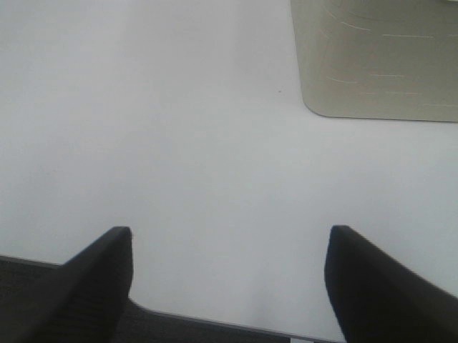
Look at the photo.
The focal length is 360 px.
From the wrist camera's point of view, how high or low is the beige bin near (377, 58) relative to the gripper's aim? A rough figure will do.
4 cm up
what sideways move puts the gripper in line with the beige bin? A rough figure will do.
15 cm right
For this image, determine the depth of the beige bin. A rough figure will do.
35 cm
